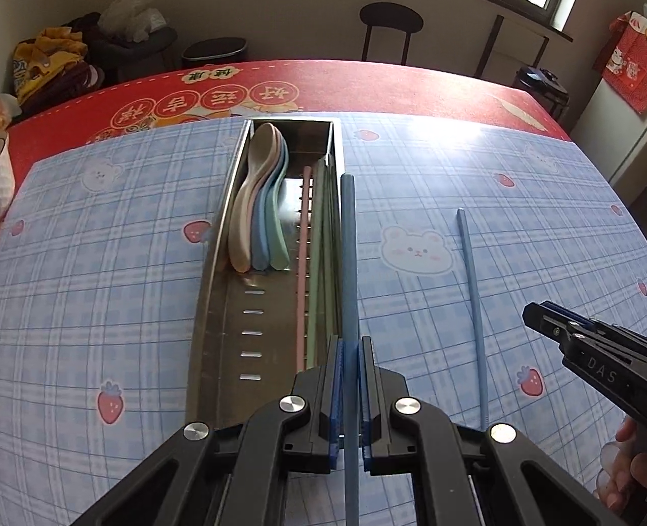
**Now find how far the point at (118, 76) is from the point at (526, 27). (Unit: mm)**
1745 mm

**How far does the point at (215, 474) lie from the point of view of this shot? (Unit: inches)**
2.5 in

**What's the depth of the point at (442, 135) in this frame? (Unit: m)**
0.372 m

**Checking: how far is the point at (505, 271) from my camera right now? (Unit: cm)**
25.7 cm

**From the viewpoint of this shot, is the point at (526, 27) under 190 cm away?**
yes

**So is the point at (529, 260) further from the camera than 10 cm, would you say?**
yes

